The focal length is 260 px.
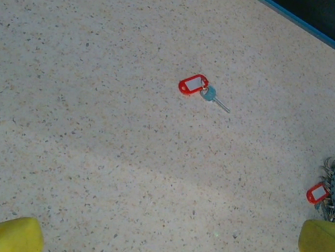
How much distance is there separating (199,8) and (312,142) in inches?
11.36

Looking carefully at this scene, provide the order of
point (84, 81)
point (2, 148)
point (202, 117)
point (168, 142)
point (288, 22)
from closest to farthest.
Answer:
point (2, 148), point (84, 81), point (168, 142), point (202, 117), point (288, 22)

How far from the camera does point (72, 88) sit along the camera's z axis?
0.286 meters

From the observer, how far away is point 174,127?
0.328 meters

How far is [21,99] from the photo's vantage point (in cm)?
26.0

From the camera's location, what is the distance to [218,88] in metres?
0.381

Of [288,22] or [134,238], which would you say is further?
[288,22]

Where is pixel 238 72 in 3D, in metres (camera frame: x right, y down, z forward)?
(0.110, -0.083, 0.411)

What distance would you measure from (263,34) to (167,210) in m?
0.359

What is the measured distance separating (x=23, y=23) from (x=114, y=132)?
15.4 cm

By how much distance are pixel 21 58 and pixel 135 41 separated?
0.446 feet

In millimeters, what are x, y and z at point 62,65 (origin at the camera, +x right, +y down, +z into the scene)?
(-116, -66, 289)

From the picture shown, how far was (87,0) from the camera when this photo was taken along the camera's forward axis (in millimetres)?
330

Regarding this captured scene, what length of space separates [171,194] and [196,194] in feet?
0.113

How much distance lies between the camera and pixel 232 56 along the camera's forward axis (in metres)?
0.416

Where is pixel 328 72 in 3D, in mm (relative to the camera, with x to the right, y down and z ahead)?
(323, -108, 529)

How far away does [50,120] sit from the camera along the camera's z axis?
266 mm

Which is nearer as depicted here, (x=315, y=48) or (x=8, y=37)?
(x=8, y=37)

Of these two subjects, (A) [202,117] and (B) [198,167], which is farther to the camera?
(A) [202,117]

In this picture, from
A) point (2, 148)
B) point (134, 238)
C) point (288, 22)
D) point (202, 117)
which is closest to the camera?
point (2, 148)

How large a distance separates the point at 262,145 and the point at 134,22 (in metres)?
0.250

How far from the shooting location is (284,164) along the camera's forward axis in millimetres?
393

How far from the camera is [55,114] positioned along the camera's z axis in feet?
0.885
